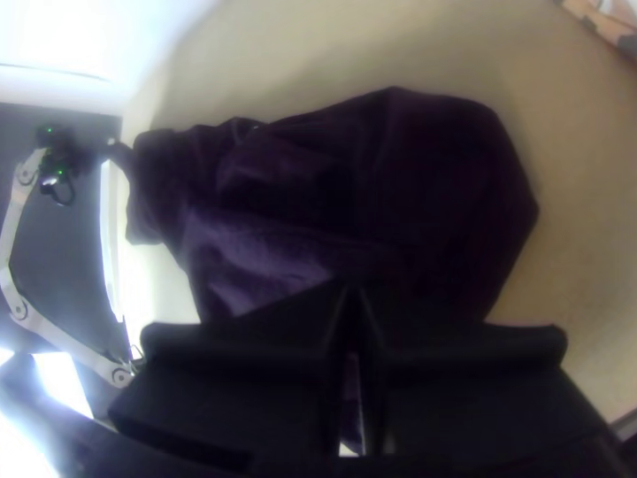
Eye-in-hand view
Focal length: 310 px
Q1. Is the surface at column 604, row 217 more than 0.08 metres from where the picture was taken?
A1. Yep

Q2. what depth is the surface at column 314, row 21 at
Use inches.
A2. 8.6 inches

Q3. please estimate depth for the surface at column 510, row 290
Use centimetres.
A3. 13.4 centimetres

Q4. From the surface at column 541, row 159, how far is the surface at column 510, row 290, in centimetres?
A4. 7.2 centimetres

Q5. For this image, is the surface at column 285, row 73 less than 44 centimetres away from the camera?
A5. Yep

